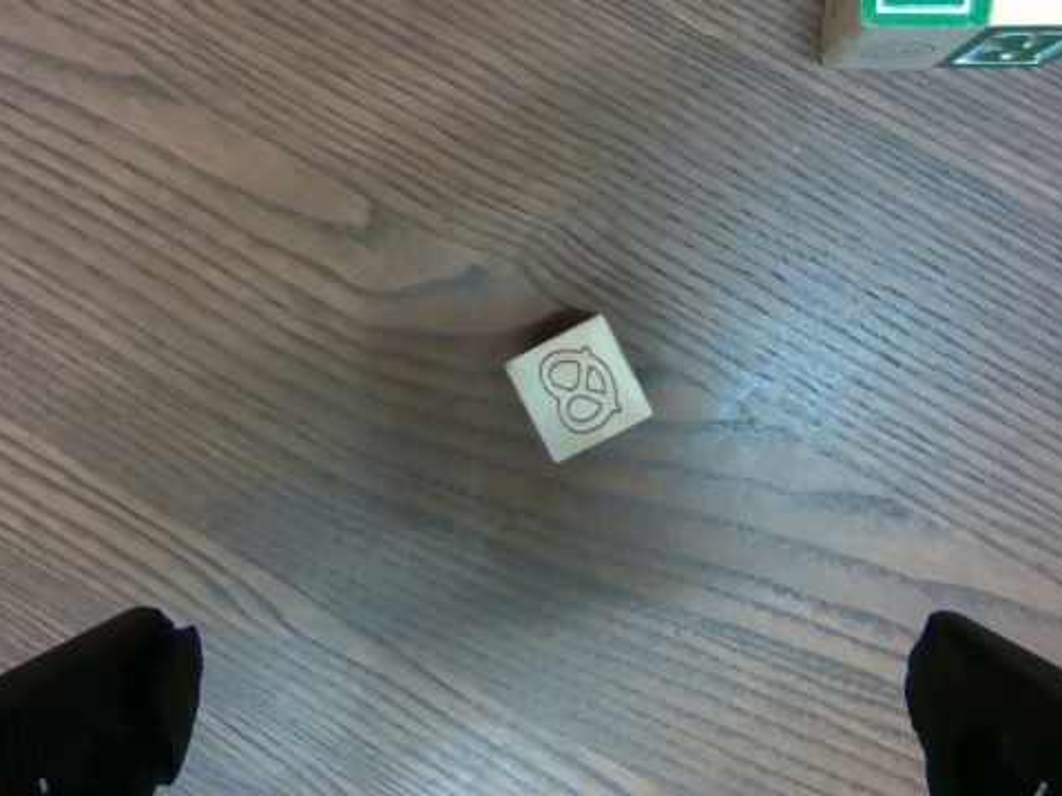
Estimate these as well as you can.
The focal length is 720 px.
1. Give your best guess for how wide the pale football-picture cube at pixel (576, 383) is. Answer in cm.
2.9 cm
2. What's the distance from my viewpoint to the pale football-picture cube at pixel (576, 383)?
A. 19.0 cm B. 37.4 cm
A. 19.0 cm
